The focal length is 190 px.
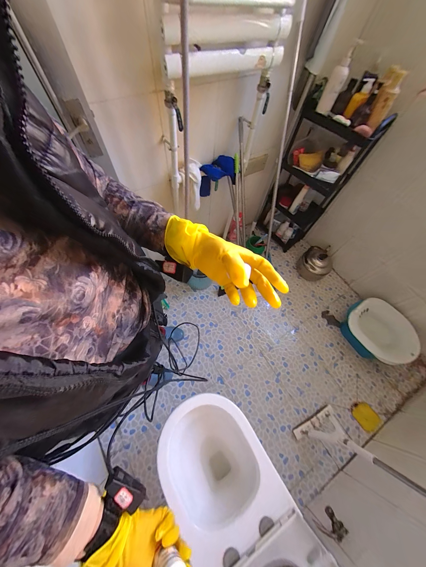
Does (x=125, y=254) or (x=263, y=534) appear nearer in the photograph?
(x=125, y=254)

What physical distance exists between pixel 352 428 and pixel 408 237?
1.06 metres

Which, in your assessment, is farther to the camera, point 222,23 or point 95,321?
point 222,23

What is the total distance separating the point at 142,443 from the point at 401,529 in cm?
103.4

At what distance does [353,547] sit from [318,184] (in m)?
1.51

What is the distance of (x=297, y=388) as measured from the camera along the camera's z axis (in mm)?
1127

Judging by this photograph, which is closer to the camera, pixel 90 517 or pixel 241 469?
pixel 90 517

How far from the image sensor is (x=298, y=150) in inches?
40.45

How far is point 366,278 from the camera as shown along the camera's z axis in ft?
4.22

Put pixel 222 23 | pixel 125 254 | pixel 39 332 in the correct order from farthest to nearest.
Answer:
pixel 222 23 → pixel 125 254 → pixel 39 332

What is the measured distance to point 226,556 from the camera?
0.57m

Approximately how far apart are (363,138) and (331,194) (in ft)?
1.03

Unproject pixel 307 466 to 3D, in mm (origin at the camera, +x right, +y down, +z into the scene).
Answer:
(477, 922, 978)

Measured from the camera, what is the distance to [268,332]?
126.8cm

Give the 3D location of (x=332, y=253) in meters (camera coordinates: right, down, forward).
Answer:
(0.855, -0.215, 1.388)

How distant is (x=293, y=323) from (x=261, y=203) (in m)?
0.85

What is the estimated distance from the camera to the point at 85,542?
27.9 cm

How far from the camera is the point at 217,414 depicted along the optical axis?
86.9 cm

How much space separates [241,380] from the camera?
1130 mm

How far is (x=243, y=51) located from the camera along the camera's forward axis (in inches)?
21.74

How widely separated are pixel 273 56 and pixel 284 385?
143.3cm

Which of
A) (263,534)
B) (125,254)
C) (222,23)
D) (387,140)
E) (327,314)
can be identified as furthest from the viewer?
(327,314)

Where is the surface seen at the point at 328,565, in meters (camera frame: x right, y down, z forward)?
(0.266, 0.649, 0.446)
